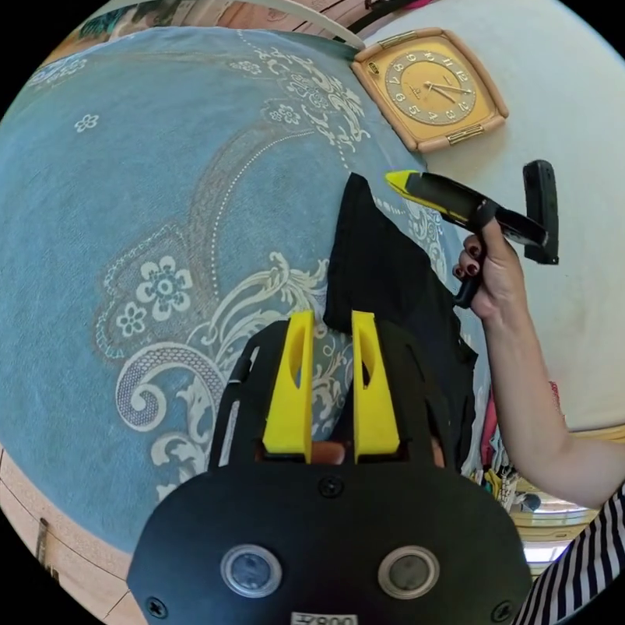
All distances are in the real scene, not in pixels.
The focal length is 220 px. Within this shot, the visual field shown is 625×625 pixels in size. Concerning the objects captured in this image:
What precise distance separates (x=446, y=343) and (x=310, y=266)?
39.9 centimetres

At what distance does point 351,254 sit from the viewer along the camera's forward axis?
278 mm

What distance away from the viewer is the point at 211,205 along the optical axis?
161 mm

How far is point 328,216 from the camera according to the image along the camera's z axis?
0.251 m

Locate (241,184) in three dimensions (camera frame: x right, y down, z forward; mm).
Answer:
(-68, -120, 181)

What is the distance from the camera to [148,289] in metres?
0.126

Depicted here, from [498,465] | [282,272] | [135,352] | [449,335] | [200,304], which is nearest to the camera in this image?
[135,352]

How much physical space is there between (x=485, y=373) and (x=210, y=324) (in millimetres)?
1135

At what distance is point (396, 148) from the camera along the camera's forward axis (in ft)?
1.504

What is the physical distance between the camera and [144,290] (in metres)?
0.124

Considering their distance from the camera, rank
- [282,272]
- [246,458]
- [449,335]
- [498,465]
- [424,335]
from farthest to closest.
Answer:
[498,465] → [449,335] → [424,335] → [282,272] → [246,458]

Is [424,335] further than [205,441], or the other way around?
[424,335]

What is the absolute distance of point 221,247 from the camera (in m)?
0.164

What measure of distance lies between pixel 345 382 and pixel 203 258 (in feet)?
0.600

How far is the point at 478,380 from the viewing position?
69.4 cm

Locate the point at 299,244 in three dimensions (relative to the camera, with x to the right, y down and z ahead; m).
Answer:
(-0.014, -0.070, 0.217)

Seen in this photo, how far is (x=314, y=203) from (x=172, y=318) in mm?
195

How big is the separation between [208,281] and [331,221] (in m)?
0.166

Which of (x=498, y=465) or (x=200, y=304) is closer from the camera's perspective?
(x=200, y=304)

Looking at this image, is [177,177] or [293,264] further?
[293,264]

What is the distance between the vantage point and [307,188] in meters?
0.235

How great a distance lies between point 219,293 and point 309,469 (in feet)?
0.468

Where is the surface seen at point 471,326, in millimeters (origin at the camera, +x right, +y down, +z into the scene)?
(567, 46, 652)
